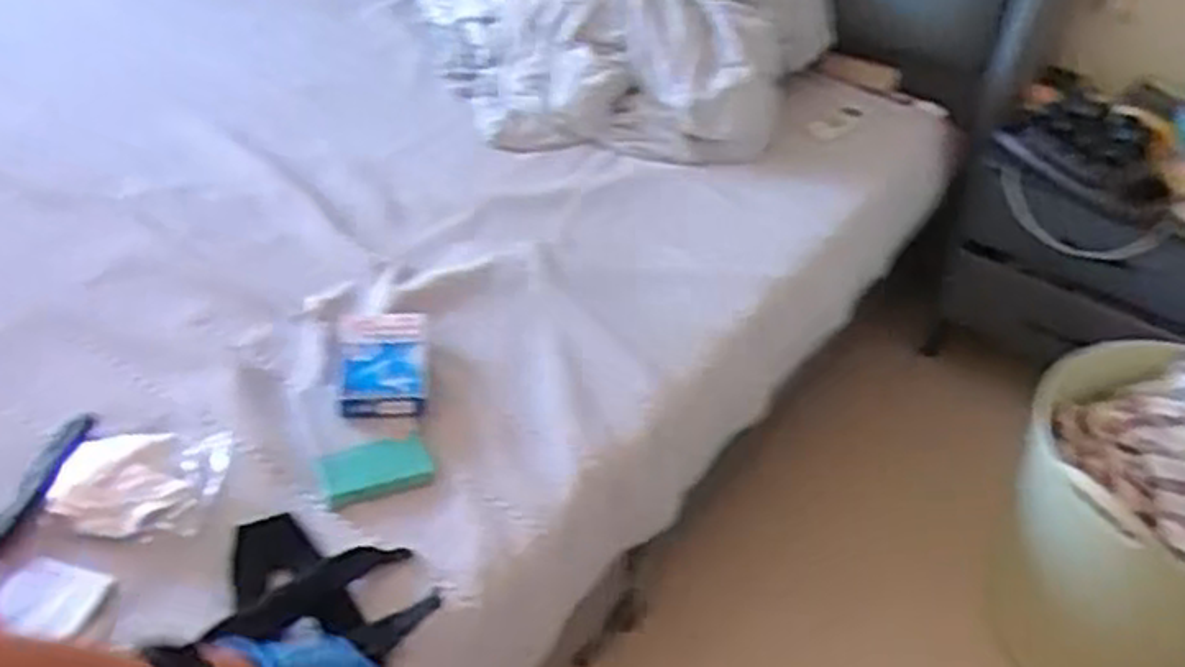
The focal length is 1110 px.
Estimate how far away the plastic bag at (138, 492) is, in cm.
121.6
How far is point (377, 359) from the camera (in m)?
1.365
